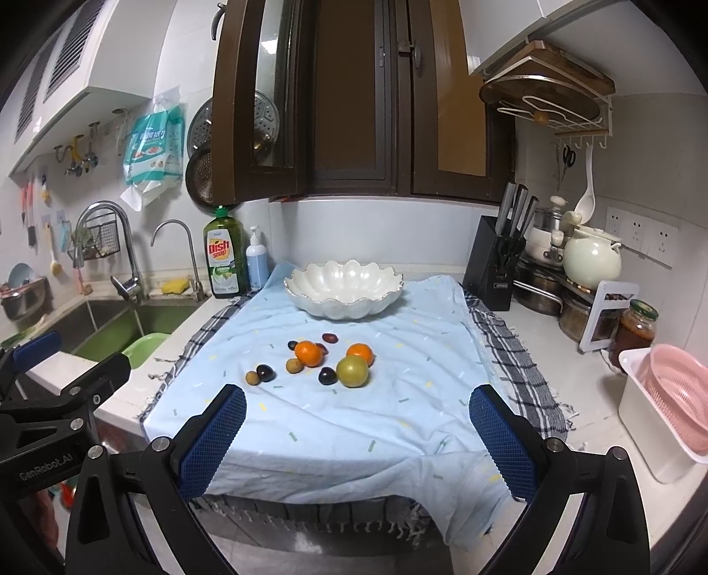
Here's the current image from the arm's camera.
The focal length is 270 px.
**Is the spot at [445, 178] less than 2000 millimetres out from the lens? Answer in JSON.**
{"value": true}

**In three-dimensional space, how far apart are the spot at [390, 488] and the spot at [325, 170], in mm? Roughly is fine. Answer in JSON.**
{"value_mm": 878}

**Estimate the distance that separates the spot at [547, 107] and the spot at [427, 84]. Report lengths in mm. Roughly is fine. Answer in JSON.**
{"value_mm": 391}

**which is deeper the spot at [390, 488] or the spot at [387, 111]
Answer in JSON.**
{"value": "spot at [387, 111]"}

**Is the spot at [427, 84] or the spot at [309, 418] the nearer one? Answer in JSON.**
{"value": "spot at [309, 418]"}

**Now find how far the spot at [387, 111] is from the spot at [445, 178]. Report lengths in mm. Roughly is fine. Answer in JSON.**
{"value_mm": 301}

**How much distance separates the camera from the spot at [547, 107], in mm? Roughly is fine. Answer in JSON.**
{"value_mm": 385}

